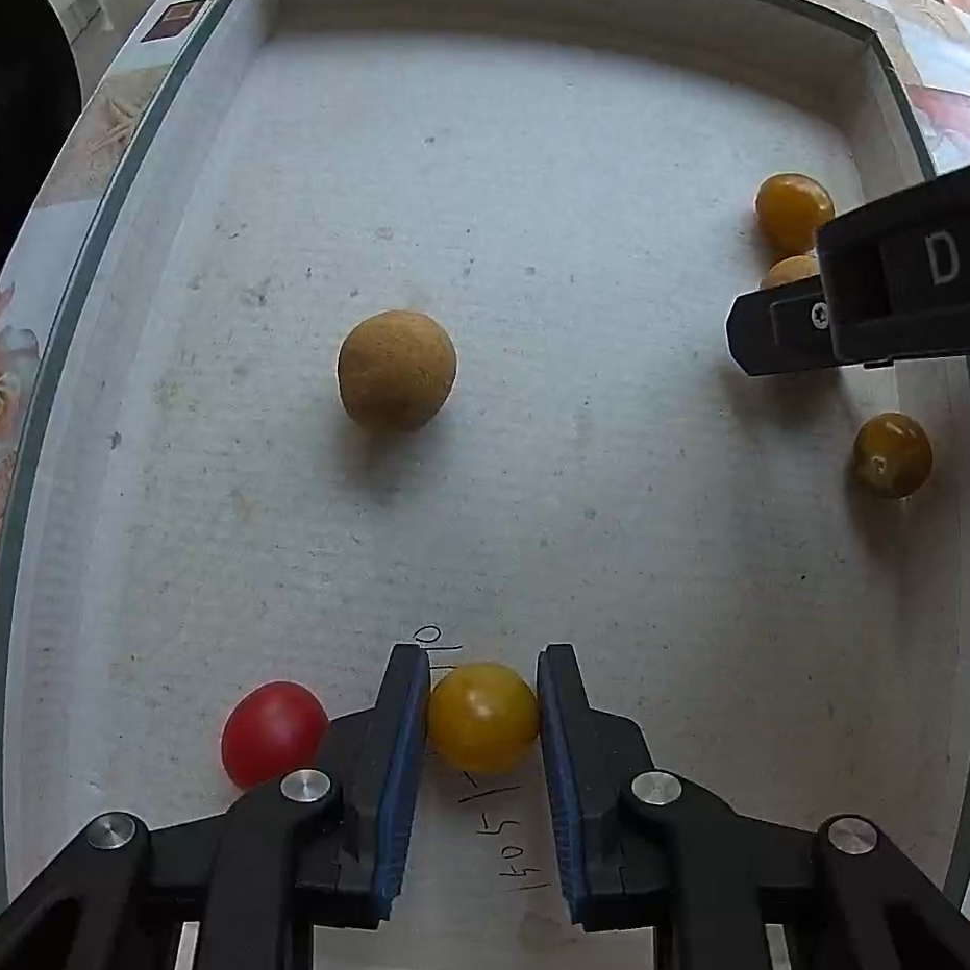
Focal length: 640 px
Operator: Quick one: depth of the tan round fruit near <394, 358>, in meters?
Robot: It's about 0.120 meters away.
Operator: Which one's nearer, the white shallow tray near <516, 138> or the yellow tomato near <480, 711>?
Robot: The yellow tomato is nearer.
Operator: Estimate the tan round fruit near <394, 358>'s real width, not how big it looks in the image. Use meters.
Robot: About 0.023 meters, judging by the image.
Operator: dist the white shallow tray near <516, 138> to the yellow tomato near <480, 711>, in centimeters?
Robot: Best guess: 14.7 centimeters.
